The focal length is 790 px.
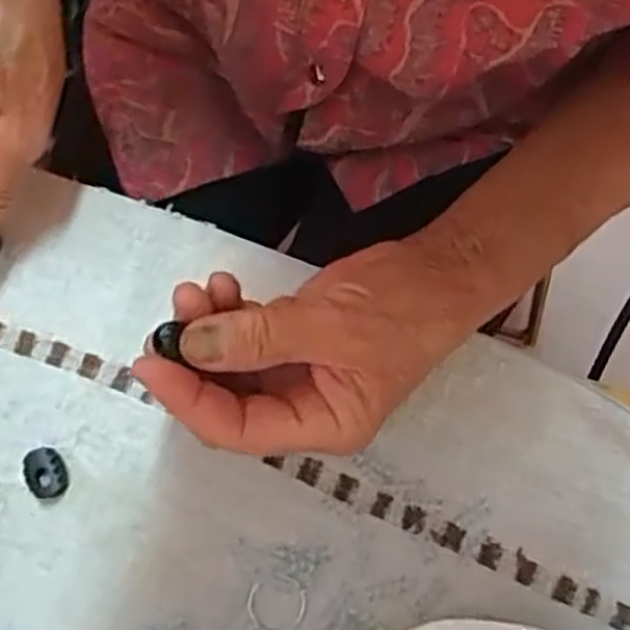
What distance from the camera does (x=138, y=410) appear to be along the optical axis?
382 mm

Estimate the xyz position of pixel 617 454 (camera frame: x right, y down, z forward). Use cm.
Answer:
(13.9, 6.3, 35.7)

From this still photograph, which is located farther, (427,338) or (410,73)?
(410,73)

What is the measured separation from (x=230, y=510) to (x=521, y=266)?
0.168m

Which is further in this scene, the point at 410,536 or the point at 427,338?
the point at 410,536

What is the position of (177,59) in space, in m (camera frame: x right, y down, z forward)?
(-0.082, -0.155, 0.474)

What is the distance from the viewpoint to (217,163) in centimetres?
47.4

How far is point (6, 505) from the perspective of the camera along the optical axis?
0.378 metres

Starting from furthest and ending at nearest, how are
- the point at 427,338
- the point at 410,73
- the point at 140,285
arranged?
the point at 140,285
the point at 410,73
the point at 427,338

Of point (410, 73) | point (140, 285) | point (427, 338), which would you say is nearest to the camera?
point (427, 338)

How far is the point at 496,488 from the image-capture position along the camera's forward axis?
0.358 metres

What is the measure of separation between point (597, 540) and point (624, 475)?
0.031 meters

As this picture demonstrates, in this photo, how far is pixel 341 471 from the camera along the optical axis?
1.204 ft

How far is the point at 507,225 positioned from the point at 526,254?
15 mm

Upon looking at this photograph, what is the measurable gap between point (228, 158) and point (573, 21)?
231 millimetres

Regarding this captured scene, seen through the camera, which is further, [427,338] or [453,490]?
[453,490]

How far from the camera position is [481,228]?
33.7 cm

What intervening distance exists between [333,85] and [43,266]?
168mm

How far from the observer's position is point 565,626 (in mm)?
340

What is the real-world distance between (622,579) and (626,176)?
0.179 meters

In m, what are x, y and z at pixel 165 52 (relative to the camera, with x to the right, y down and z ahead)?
(-0.089, -0.160, 0.477)

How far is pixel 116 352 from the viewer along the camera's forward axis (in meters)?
0.386

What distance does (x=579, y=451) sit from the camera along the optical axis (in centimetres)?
35.9
